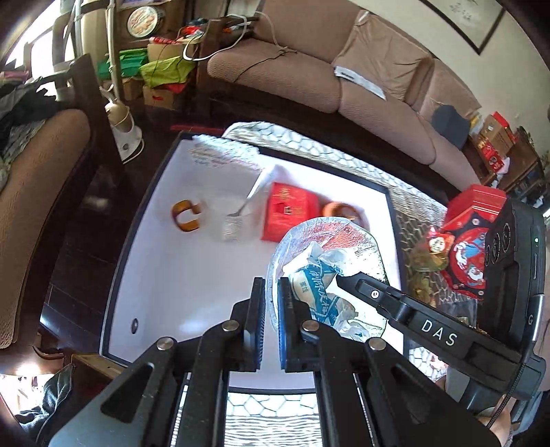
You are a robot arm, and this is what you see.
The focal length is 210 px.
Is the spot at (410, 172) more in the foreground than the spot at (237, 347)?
No.

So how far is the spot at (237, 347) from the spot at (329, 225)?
0.104 meters.

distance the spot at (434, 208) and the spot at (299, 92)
0.664 meters.

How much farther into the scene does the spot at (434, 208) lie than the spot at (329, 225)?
0.375 meters.

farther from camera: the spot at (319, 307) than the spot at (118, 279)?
No.

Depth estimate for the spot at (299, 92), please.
0.730 meters.

